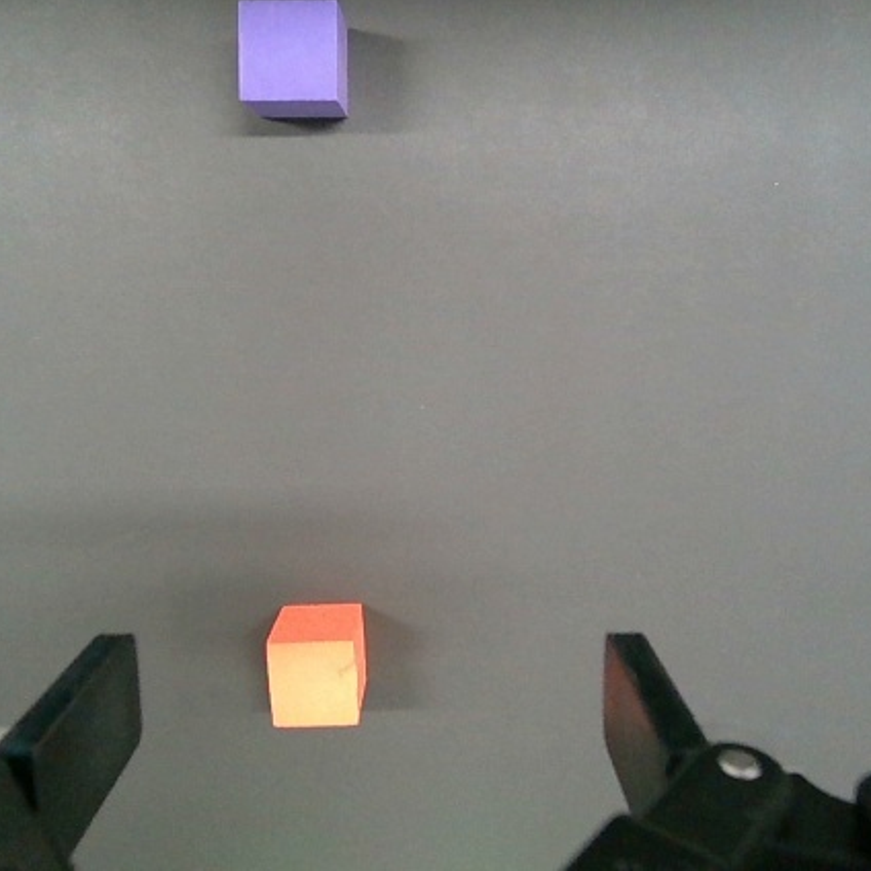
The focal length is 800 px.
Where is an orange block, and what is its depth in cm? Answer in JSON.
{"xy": [319, 666], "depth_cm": 54.1}
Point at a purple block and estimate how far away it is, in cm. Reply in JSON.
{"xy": [292, 56], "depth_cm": 48.5}
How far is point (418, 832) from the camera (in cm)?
62.2
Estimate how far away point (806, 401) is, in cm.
56.2
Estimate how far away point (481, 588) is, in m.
0.59
